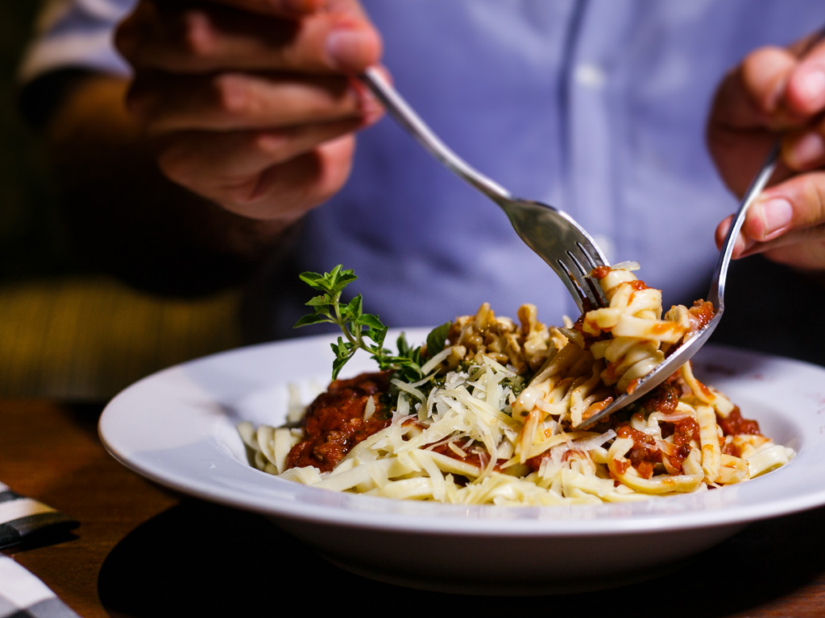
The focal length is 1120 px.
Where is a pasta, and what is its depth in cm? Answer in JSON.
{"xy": [527, 415], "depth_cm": 36.5}
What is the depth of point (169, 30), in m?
0.387
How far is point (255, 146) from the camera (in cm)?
41.7
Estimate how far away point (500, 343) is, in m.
0.413
